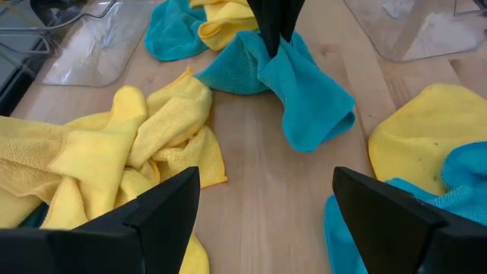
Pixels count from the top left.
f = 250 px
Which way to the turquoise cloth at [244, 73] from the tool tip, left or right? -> left
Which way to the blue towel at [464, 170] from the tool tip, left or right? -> right
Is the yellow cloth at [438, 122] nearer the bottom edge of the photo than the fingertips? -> no
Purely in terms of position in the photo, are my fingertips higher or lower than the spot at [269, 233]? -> higher
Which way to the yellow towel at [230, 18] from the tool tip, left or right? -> left
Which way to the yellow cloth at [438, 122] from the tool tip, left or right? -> right
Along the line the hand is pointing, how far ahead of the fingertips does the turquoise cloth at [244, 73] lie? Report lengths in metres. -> 0.217 metres
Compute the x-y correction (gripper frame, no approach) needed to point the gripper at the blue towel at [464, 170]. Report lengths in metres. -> right: 0.190 metres; down: 0.048 metres
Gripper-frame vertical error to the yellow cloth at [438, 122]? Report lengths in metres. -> down: 0.023 metres
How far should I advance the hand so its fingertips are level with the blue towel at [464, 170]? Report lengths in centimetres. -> 10.4 centimetres
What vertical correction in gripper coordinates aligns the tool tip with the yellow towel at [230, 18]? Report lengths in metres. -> up: 0.097 metres
